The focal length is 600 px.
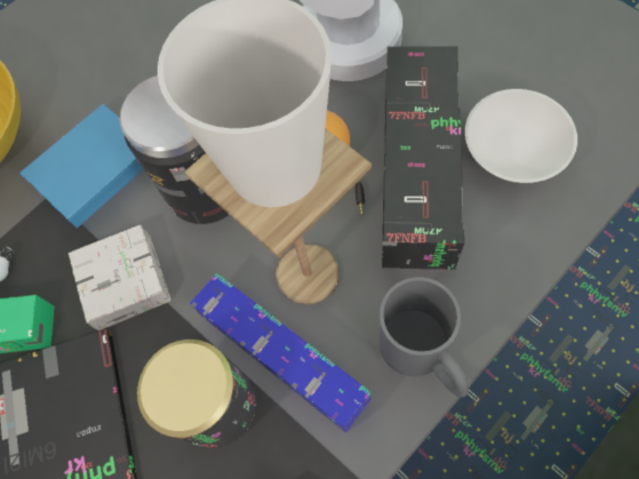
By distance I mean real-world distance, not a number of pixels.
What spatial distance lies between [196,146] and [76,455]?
29.5 centimetres

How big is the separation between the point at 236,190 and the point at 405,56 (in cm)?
31.1

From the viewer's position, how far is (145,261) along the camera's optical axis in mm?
599

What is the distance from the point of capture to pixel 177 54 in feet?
1.086

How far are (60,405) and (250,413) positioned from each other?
18.0cm

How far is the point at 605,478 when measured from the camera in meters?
1.136

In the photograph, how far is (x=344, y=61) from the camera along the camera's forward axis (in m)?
0.672

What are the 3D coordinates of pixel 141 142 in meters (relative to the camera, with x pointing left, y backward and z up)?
(0.150, -0.513, 0.082)

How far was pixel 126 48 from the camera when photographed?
2.454 ft

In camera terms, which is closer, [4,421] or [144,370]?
[144,370]

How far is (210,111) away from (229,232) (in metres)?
0.273

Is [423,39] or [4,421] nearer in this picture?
[4,421]

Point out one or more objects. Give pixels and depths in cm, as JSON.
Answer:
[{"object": "box", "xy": [118, 278], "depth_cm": 59.4}, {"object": "can", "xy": [196, 394], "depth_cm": 46.2}]

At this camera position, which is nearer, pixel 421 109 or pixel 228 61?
pixel 228 61

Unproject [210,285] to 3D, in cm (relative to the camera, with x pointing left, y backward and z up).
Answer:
(10.1, -56.7, -4.3)

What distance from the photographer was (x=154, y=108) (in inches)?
20.72

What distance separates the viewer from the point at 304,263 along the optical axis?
1.867 feet

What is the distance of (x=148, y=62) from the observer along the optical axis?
73.7cm
